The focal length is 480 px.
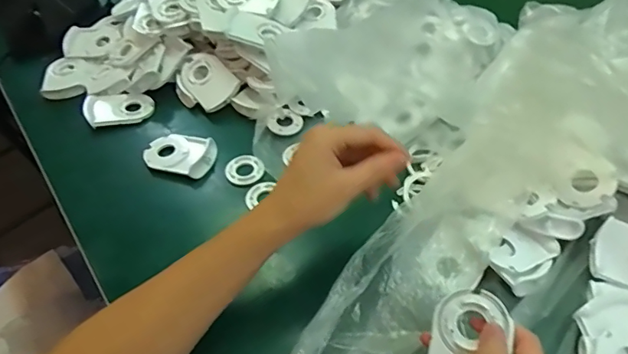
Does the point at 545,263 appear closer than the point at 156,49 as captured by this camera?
Yes

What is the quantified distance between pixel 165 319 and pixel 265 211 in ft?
0.372

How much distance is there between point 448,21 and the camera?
0.643 metres

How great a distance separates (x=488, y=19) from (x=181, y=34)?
1.368 ft

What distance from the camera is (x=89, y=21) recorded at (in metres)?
0.759

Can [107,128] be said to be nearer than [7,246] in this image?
Yes

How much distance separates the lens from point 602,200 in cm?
46.3

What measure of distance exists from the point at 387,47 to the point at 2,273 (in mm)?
1081

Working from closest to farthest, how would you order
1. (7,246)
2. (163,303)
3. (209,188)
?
(163,303) → (209,188) → (7,246)

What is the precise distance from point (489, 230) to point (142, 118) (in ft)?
1.477

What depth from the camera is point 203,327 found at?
0.395m

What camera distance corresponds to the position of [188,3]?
64.7cm

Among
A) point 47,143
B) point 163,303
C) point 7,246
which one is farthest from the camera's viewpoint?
point 7,246

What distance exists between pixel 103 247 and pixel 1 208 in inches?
57.27

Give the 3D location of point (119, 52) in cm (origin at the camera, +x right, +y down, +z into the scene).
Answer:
(-27.8, -17.8, 69.1)

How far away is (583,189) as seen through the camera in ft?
1.569

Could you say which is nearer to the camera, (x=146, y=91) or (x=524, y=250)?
(x=524, y=250)

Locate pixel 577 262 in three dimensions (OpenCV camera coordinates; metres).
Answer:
(0.249, 0.081, 0.455)

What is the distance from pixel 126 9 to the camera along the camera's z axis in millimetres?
759

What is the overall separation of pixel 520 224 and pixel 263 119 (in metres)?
0.307

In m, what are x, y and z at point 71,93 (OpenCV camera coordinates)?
(-0.337, -0.117, 0.670)

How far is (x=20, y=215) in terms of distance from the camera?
1676 millimetres

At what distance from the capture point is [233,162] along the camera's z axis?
0.567 metres
